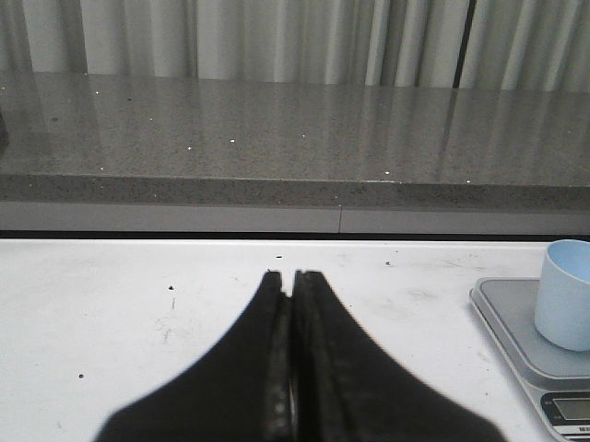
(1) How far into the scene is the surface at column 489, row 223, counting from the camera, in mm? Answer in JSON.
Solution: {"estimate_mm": 659}
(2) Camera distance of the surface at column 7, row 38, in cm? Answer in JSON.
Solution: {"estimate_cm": 112.7}
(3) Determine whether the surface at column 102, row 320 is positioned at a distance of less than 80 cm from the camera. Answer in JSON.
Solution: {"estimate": true}
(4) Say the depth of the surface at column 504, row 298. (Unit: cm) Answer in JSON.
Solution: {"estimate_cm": 48.9}
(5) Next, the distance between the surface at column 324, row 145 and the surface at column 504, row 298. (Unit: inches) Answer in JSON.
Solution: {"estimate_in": 14.5}
